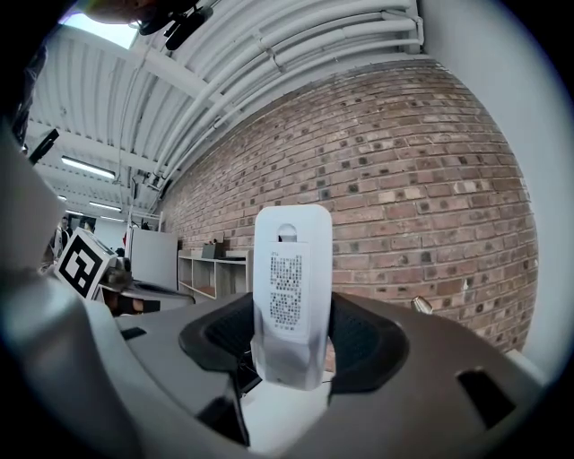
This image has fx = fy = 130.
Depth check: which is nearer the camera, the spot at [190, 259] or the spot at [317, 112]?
spot at [317, 112]
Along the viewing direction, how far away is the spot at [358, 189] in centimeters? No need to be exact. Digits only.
50
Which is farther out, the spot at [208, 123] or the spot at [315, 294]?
spot at [208, 123]
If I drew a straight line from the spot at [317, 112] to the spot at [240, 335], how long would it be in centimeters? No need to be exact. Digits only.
98
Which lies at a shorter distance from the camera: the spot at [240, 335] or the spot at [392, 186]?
spot at [240, 335]
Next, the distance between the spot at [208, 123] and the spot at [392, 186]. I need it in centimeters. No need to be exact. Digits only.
159
